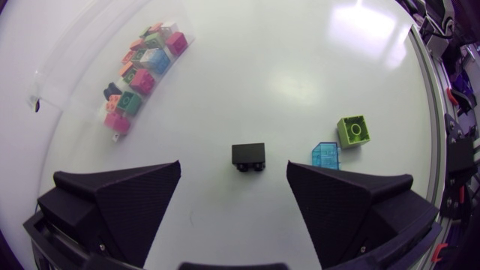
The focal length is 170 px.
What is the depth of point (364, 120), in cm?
15.1
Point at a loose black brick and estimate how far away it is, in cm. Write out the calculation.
Pixel: (249, 156)
Endpoints: (231, 158), (264, 156)
Size in pixels = √((264 − 231)² + (158 − 156)²) = 33 px
Physical size ≈ 3.1 cm
Depth = focal length × physical size / size in pixels = 170 × 3.1 / 33 = 16.0 cm
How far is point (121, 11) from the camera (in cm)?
13.6
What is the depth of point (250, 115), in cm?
20.7
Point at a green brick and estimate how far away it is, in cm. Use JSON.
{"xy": [352, 130], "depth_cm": 16.0}
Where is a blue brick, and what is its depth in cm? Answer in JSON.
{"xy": [325, 156], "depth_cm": 14.2}
